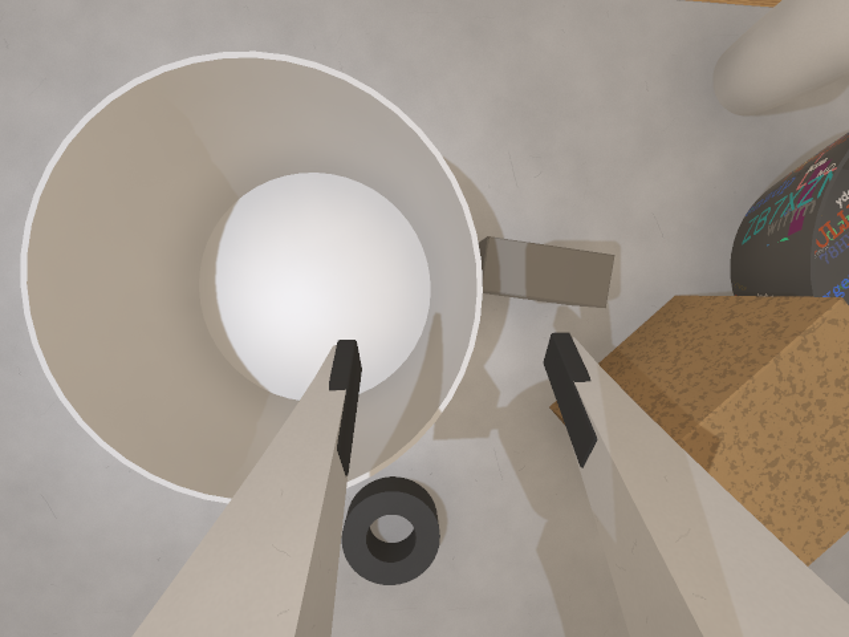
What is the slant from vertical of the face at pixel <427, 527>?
90 degrees
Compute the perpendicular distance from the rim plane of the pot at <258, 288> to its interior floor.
4 inches
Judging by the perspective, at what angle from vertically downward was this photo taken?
5 degrees
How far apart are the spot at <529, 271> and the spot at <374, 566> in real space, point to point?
8 inches
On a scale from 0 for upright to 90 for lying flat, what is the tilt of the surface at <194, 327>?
12 degrees
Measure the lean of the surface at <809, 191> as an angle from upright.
13 degrees
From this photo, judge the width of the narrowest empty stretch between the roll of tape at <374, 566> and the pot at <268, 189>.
2 inches
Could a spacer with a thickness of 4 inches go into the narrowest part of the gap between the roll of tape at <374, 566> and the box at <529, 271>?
yes
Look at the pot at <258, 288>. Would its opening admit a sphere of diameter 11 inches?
no
